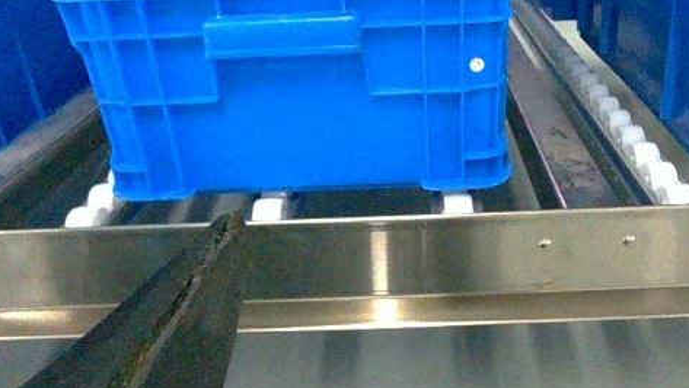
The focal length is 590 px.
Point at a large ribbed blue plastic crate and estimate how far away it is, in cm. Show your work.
Location: (270, 56)
Edge pixels: (88, 65), (506, 51)
Size in the image = √((506 - 88)² + (65 - 51)²) = 418 px
Actual size ≈ 28.9 cm
Depth = focal length · actual size / size in the image = 590 · 28.9 / 418 = 40.8 cm
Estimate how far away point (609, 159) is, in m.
0.480
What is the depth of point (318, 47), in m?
0.377
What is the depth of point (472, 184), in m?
0.445
